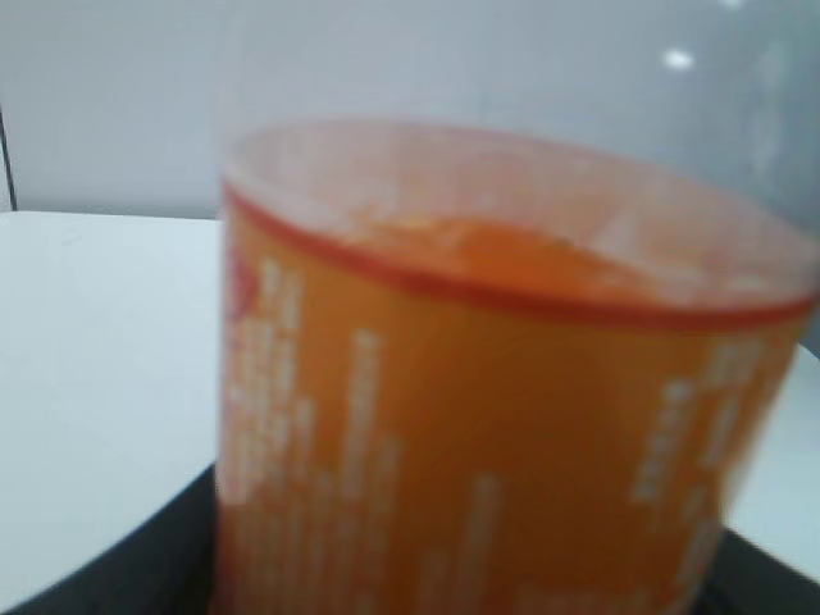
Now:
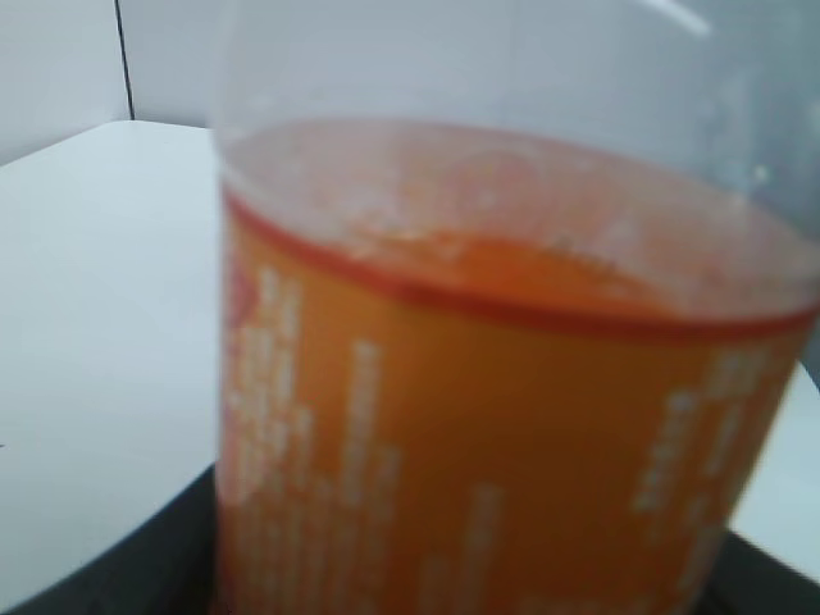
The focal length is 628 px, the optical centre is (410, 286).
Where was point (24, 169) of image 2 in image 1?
out of view
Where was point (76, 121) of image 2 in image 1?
out of view
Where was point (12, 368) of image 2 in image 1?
out of view
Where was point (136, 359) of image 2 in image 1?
out of view
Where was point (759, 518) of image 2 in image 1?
out of view
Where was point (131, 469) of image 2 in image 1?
out of view
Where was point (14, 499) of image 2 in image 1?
out of view
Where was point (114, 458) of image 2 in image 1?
out of view
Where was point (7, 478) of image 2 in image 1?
out of view
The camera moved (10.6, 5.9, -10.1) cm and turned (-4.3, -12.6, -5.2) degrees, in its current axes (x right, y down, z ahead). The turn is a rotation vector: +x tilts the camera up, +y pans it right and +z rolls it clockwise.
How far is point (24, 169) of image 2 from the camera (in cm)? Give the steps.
In image 1: out of view, so can't triangulate
Depth by eye ≈ 54.1 cm
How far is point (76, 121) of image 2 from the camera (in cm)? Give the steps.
In image 1: out of view, so can't triangulate
Depth by eye ≈ 62.8 cm
